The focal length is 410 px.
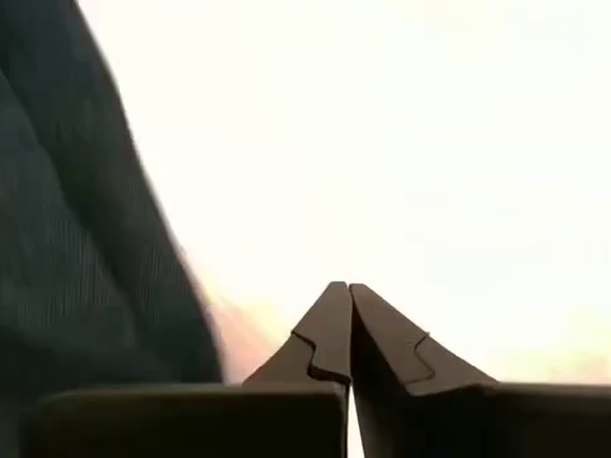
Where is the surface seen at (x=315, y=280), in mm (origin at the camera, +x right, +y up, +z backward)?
(4, -20, -161)

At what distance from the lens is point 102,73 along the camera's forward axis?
5.93 inches

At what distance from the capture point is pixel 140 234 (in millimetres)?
144

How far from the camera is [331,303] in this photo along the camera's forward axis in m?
0.089

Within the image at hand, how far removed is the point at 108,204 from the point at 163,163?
0.080ft

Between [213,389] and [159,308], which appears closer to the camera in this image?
[213,389]

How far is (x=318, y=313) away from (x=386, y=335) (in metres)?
0.015

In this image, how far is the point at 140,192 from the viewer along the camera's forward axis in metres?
0.147

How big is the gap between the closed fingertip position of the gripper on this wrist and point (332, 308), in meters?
0.024

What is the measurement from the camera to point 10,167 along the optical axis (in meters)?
0.138

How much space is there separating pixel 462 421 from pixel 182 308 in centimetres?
11.9

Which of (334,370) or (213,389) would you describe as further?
(334,370)

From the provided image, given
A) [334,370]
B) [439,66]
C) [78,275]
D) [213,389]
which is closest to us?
[213,389]

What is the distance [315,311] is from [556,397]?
0.178ft

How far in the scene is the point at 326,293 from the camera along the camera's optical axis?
96 mm

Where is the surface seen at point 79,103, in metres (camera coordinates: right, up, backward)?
(-0.081, 0.045, -0.147)

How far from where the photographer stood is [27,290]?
0.131 meters

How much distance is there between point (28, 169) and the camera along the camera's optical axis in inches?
5.48

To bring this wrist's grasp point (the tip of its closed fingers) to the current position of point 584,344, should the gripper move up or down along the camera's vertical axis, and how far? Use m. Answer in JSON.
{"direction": "down", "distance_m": 0.035}

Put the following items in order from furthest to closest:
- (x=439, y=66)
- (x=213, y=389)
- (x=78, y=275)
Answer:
1. (x=439, y=66)
2. (x=78, y=275)
3. (x=213, y=389)

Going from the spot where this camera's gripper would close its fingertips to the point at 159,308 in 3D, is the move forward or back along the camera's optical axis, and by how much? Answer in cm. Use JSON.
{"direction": "forward", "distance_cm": 3.3}

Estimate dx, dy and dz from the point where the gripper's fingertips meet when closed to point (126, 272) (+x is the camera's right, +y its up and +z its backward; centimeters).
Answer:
(-7.2, 0.4, -3.2)

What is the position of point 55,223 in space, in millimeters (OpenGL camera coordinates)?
(-85, 2, -138)

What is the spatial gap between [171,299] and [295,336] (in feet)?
0.276

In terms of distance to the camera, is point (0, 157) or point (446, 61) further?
point (446, 61)

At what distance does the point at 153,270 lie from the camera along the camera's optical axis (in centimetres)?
14.3
